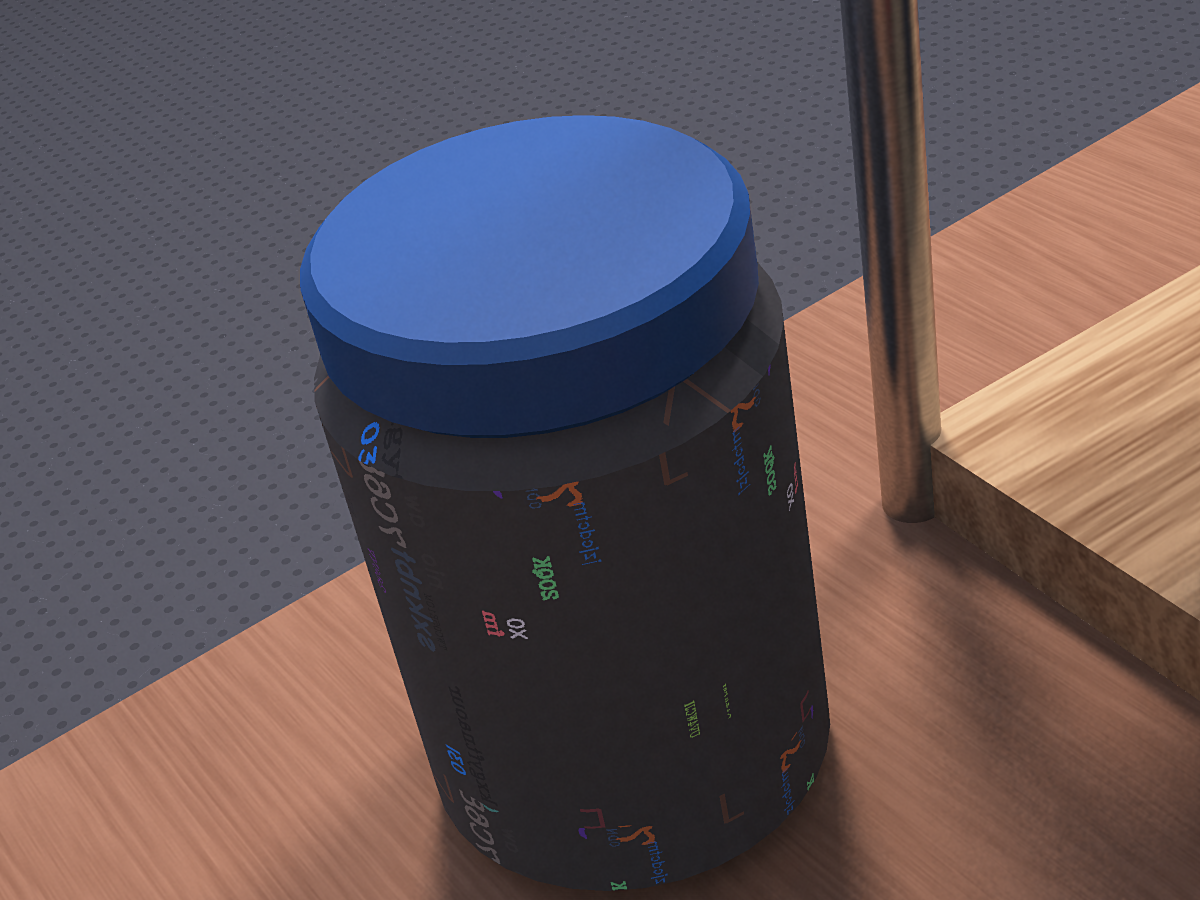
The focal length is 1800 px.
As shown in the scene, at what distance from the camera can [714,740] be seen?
0.263 m

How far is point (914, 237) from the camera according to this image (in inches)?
12.03

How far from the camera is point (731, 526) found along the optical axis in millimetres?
245

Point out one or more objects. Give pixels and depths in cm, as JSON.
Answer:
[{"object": "jar", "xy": [578, 492], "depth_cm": 23.0}]

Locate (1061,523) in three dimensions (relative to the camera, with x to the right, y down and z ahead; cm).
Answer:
(8.0, 1.3, 31.1)

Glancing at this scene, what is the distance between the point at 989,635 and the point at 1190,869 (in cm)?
5.8

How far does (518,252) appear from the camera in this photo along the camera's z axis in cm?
23.7

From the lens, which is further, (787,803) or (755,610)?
(787,803)

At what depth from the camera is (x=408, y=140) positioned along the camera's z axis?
6.196ft

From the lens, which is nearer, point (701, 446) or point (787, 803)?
point (701, 446)

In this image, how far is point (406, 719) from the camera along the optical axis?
323 millimetres

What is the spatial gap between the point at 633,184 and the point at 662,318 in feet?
0.099

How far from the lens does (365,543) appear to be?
25.8 cm

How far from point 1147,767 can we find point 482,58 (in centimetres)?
181.3

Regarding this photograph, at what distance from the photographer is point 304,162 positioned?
1.887m

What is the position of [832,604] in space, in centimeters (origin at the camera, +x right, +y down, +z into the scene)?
(4.3, 2.8, 32.9)

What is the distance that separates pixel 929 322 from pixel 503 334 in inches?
4.69

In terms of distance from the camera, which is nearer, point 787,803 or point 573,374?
point 573,374
